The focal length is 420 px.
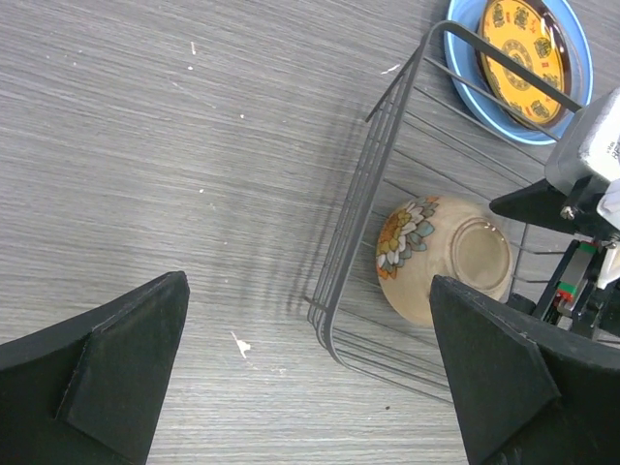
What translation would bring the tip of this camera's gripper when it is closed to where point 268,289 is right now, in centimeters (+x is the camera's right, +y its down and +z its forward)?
(-3.2, 2.8, 19.5)

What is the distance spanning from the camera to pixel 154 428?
121mm

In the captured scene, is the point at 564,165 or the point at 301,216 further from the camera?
the point at 301,216

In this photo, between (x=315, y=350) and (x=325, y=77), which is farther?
(x=325, y=77)

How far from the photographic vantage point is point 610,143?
15.5cm

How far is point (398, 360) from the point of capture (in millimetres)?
377

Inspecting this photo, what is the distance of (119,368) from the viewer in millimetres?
99

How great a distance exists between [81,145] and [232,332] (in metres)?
0.180

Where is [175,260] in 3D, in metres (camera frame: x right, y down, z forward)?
(-0.103, 0.021, 0.322)

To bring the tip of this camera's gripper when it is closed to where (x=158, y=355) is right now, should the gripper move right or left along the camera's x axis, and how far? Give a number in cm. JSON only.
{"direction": "left", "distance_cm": 4.3}

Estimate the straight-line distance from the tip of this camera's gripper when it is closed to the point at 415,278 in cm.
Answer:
18.4

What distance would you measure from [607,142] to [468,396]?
0.369ft

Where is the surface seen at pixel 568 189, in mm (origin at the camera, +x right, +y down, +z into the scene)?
(110, -18, 175)

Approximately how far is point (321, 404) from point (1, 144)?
0.309 meters

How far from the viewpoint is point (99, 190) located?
31.0 centimetres

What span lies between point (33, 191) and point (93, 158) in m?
0.046

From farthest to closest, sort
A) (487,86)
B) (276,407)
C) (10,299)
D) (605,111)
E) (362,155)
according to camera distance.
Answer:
(487,86) > (362,155) > (276,407) > (10,299) > (605,111)

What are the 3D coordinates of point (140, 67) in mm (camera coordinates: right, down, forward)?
(-133, -130, 329)

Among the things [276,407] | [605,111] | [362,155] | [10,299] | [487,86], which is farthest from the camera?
[487,86]

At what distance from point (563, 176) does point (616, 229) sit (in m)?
0.030

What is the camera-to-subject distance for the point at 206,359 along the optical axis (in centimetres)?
32.2

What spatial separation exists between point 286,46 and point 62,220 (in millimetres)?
234

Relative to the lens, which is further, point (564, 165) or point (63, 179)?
point (63, 179)

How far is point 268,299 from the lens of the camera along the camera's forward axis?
343 mm

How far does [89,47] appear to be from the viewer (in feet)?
1.042

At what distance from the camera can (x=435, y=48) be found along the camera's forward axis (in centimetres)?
42.9

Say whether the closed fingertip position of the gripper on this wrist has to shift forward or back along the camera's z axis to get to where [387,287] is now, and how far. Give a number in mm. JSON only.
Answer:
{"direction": "forward", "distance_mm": 189}
